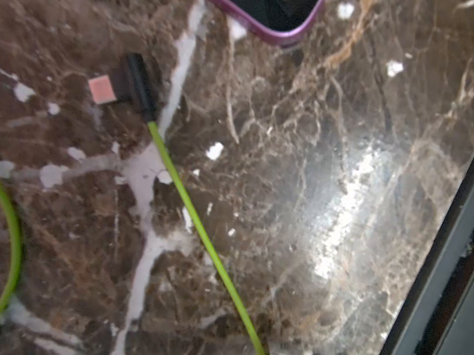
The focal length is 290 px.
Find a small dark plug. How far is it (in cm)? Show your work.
Pixel: (126, 85)
Edge pixels: (93, 99), (149, 85)
Apparent size = √((149 - 93)² + (99 - 85)²) = 58 px
True size ≈ 2.0 cm
Depth = focal length · true size / apparent size = 290 · 2.0 / 58 = 10.0 cm
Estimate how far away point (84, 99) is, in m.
0.099
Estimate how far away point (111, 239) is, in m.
0.104
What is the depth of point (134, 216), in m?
0.104
